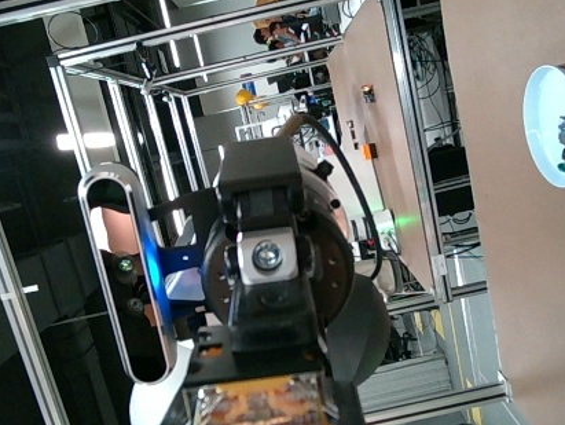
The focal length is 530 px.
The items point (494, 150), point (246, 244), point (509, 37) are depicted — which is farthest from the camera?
point (494, 150)

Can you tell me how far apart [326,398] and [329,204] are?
16.6 centimetres

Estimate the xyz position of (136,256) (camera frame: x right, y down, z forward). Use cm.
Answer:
(-7.9, 2.4, 29.2)

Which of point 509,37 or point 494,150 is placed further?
point 494,150

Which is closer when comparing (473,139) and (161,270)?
(161,270)

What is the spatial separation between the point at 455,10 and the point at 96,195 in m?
1.064

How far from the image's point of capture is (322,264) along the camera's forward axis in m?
0.268

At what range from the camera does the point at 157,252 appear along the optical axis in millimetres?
296

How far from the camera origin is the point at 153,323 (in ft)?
0.976

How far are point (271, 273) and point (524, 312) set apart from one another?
3.557 ft

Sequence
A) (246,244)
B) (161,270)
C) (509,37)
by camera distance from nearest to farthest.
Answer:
1. (246,244)
2. (161,270)
3. (509,37)

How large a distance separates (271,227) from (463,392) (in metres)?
1.329

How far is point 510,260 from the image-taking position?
112.8 centimetres

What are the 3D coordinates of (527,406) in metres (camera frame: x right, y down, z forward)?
(0.577, 0.458, 1.216)

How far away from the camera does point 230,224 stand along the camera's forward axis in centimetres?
21.1

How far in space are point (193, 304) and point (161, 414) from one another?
0.823 feet

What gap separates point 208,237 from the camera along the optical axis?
0.288m

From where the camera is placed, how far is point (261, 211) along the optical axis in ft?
0.624

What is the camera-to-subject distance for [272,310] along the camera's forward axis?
0.170 metres

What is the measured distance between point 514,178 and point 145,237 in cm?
89.3

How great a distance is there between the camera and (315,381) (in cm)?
13.6

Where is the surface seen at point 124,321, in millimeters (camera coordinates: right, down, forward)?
(-87, 60, 298)

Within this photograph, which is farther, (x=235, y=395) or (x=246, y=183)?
(x=246, y=183)
